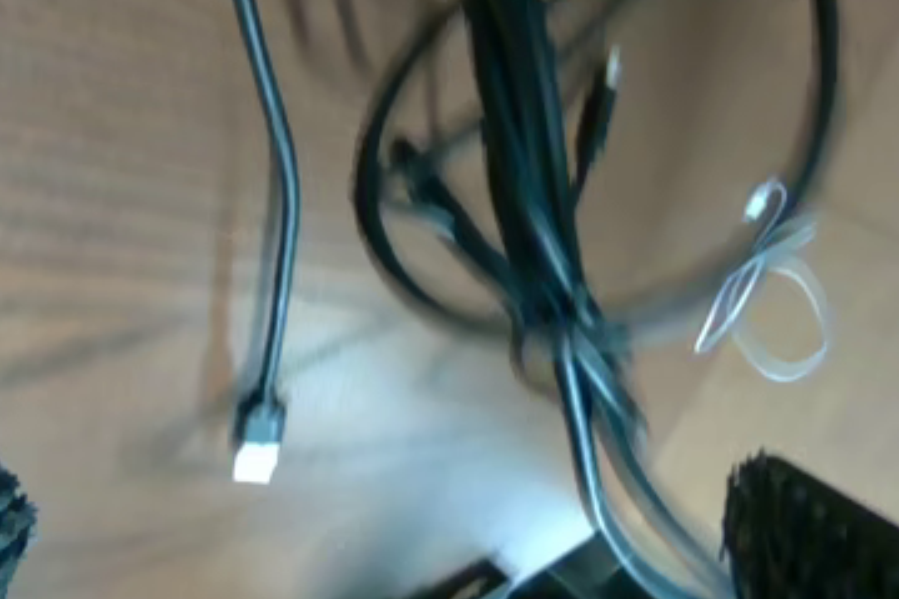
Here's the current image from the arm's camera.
<question>Distance the end effector must still advance to draw even with the small plug at pixel 258,420?</question>
<answer>About 5.2 inches</answer>
<question>Operator question: is the small plug at pixel 258,420 to the gripper's left in this view? Reply YES or NO.</question>
<answer>YES</answer>
